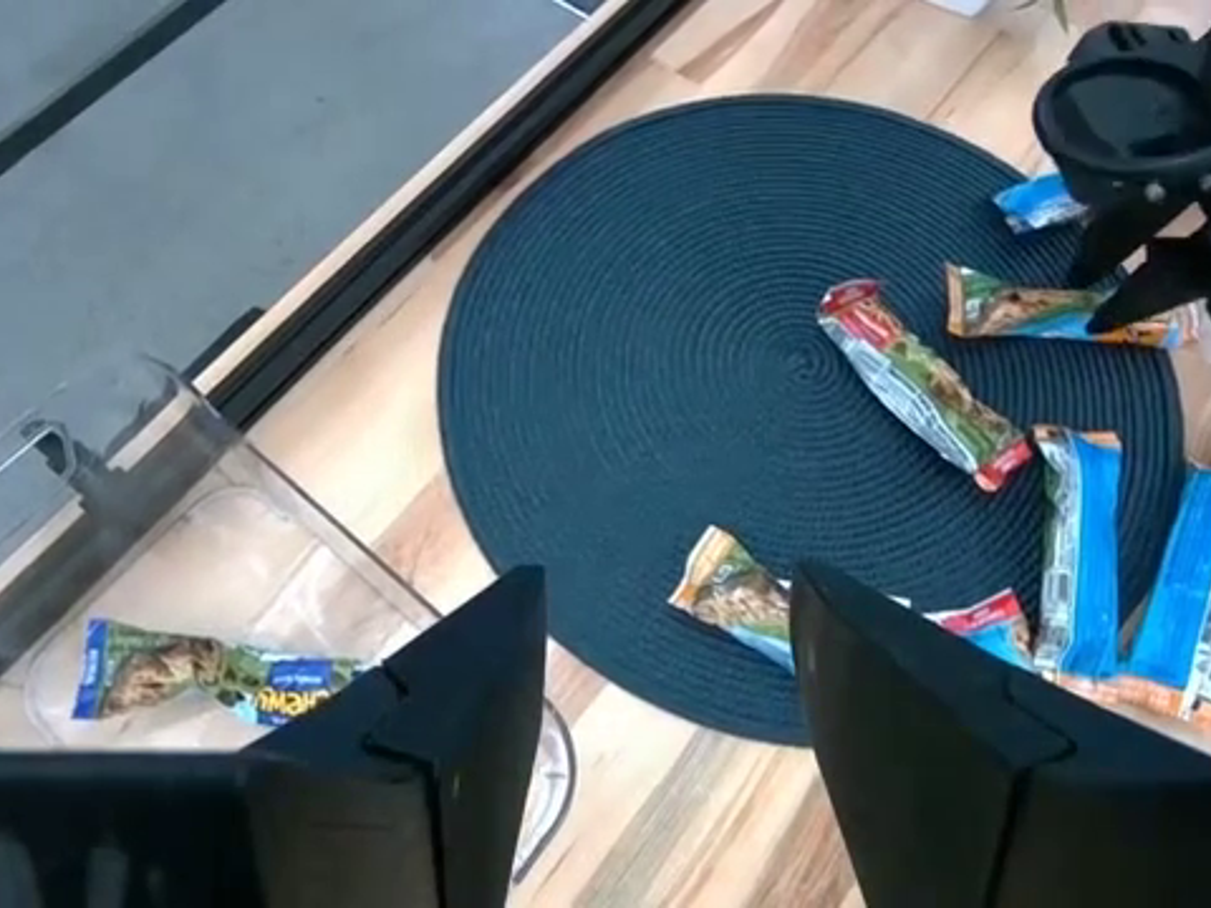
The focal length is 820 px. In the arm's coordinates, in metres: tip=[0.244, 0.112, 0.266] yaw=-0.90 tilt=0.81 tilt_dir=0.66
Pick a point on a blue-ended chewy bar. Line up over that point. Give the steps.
Blue-ended chewy bar: at (1078, 629)
Where the gripper would land: (618, 784)
Offset right in the image ≈ 0.206 m
Offset up in the image ≈ 0.064 m
Image right, in the arm's axes = (cos(yaw), sin(yaw)) = (cos(-0.90), sin(-0.90)) = (0.622, -0.783)
Image up, in the arm's axes = (-sin(yaw), cos(yaw)) = (0.783, 0.622)
Move = offset right · image right + offset up · image up = 0.206 · (0.622, -0.783) + 0.064 · (0.783, 0.622) = (0.178, -0.121) m
Target = tip + move = (0.244, 0.112) + (0.178, -0.121) = (0.422, -0.009) m
Distance to move = √(0.178² + (-0.121)²) = 0.215 m
Lined up before the move (within 0.02 m)? 0.215 ≥ 0.02, so no
